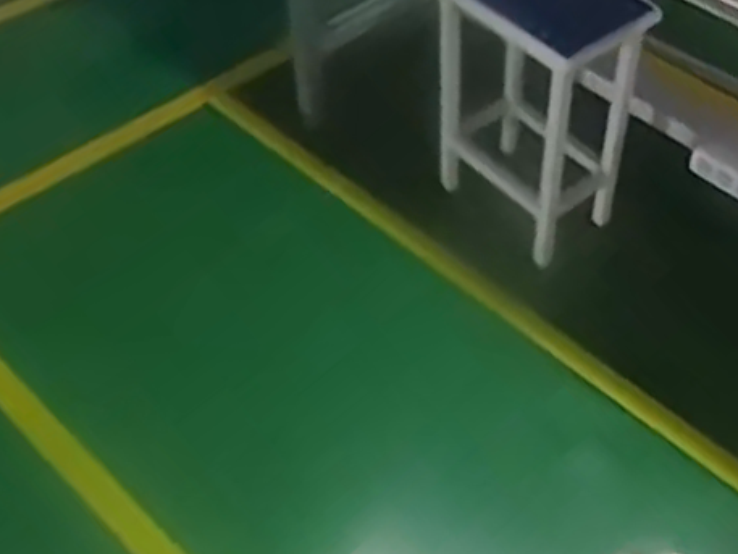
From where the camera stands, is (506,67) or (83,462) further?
(506,67)

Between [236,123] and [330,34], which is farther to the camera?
[236,123]

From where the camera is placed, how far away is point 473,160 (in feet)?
6.224

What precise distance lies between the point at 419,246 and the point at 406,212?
17.0 cm

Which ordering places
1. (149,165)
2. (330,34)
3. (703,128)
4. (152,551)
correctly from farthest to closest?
1. (149,165)
2. (330,34)
3. (703,128)
4. (152,551)

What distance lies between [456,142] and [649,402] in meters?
0.618

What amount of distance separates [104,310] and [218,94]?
56.4 centimetres

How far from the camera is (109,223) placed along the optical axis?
2.157 m

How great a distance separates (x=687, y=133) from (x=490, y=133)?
1.480 ft

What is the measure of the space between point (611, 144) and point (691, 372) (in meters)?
0.518

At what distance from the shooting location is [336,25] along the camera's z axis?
1971 millimetres

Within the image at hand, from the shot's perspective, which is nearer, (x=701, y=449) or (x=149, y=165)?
(x=701, y=449)

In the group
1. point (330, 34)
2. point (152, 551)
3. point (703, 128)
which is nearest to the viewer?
point (152, 551)

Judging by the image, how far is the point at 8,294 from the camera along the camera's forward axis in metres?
2.091

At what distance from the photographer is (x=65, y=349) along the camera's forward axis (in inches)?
83.29

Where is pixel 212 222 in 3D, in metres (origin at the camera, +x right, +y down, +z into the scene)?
(-0.336, -0.123, 2.196)

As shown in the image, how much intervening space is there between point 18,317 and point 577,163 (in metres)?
1.175

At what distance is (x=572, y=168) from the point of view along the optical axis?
1896mm

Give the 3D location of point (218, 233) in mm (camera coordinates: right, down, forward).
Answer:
(-322, -99, 2198)

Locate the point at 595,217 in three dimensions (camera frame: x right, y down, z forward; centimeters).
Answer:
(46.1, -12.2, 191.4)

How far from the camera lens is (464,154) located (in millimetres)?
1913

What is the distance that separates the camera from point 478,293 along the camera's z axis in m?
1.800

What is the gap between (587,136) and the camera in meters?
1.845
